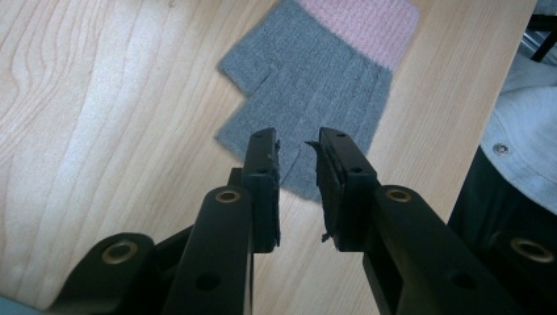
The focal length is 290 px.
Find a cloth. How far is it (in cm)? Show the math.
Location: (311, 63)
Endpoints: (230, 51), (382, 109)
Size in the image = √((382 − 230)² + (109 − 51)²) = 163 px
Real size ≈ 10.6 cm
Distance = focal length × real size ÷ size in the image = 290 × 10.6 ÷ 163 = 18.9 cm
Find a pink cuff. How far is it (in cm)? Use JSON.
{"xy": [373, 24], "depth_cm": 19.4}
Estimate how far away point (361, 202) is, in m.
0.08
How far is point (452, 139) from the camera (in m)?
0.21
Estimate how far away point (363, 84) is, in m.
0.19
